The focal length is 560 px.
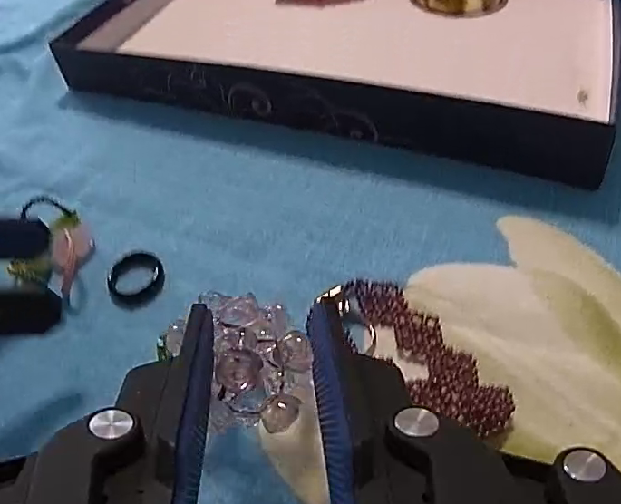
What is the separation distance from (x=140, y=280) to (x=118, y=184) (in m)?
0.060

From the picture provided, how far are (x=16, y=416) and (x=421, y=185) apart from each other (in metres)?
0.172

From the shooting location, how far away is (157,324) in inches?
7.44

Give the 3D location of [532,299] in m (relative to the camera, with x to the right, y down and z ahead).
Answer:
(0.072, 0.017, 0.172)

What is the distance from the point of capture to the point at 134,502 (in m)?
0.070

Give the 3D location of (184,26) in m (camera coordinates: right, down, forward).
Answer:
(-0.080, -0.144, 0.330)

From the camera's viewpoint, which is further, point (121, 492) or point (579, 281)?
point (579, 281)

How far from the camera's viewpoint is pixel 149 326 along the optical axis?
18.9cm

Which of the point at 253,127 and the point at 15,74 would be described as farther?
the point at 15,74

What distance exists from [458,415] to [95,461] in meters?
0.107

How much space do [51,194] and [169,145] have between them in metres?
0.062

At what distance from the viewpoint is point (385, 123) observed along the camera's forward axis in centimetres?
22.0

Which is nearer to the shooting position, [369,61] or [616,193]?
[616,193]

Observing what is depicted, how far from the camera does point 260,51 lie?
29.3cm

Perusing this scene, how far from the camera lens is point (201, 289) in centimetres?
19.6

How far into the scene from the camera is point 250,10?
1.076 feet

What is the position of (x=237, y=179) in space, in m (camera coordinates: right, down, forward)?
(-0.030, -0.030, 0.230)

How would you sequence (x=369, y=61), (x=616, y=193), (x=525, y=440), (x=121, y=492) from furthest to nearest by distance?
(x=369, y=61), (x=616, y=193), (x=525, y=440), (x=121, y=492)

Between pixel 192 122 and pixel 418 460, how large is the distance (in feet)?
0.714

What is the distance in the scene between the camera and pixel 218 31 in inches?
12.53

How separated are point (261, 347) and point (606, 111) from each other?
0.608 feet

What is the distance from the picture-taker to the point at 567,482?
6.9 cm

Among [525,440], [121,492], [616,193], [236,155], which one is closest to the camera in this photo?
[121,492]
